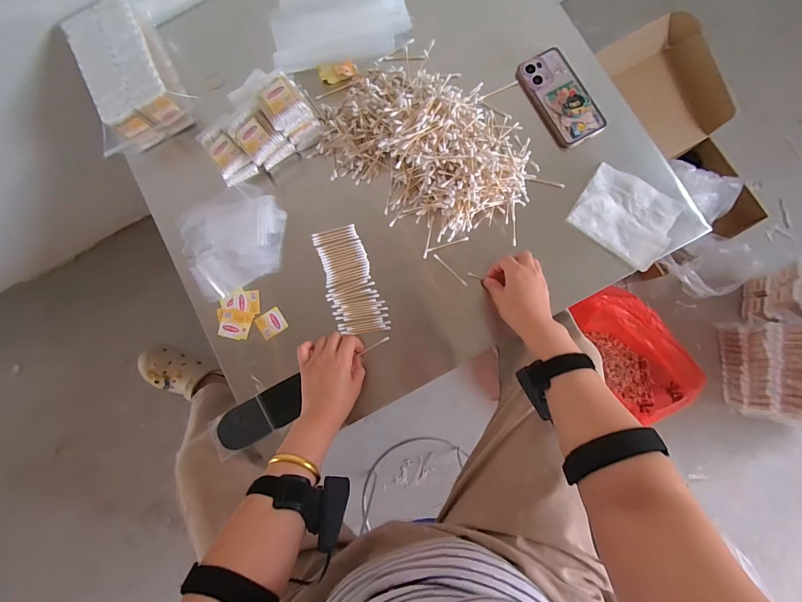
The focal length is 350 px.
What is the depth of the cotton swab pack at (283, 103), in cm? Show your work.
Edge pixels: (278, 73), (314, 125)
Real size parallel to the image plane ≈ 9.6 cm
Apparent size = √((314 - 278)² + (125 - 73)²) = 63 px
Distance = focal length · real size / apparent size = 350 · 9.6 / 63 = 53.3 cm
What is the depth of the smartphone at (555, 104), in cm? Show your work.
Edge pixels: (532, 57), (584, 140)
Real size parallel to the image plane ≈ 15.8 cm
Apparent size = √((584 - 532)² + (140 - 57)²) = 98 px
Distance = focal length · real size / apparent size = 350 · 15.8 / 98 = 56.4 cm
